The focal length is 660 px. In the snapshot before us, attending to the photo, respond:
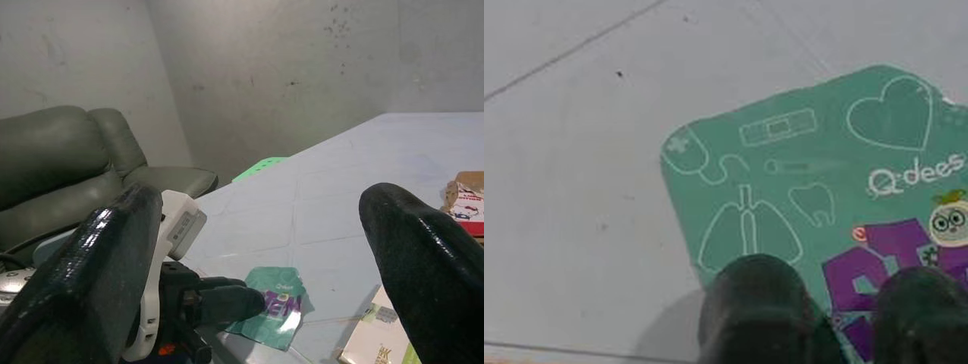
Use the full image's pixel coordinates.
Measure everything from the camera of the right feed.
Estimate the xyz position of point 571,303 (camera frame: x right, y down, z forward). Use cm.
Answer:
(-2.7, 2.1, 11.5)

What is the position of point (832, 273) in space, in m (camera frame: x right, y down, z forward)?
(0.019, 0.016, 0.115)

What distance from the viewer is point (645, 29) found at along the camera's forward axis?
0.506 feet

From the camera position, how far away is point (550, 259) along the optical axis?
0.393 feet

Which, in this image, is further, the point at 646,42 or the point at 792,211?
the point at 646,42

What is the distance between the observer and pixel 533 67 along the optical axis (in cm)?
14.7

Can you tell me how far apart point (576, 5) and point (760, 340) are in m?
0.108

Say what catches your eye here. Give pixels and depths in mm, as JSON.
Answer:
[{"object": "pale blue bench", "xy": [484, 49], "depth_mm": 150}, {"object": "green wrapper", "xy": [949, 259], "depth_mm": 116}]

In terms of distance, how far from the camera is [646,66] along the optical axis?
0.483 ft

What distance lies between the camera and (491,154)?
133 millimetres

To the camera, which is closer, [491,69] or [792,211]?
[792,211]

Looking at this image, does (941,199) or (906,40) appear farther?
(906,40)

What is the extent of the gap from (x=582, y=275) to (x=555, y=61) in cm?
5.3

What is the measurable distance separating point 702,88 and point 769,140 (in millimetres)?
21

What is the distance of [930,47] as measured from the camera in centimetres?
15.4

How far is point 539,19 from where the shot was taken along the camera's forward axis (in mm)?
155

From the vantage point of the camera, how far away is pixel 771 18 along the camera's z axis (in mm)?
157
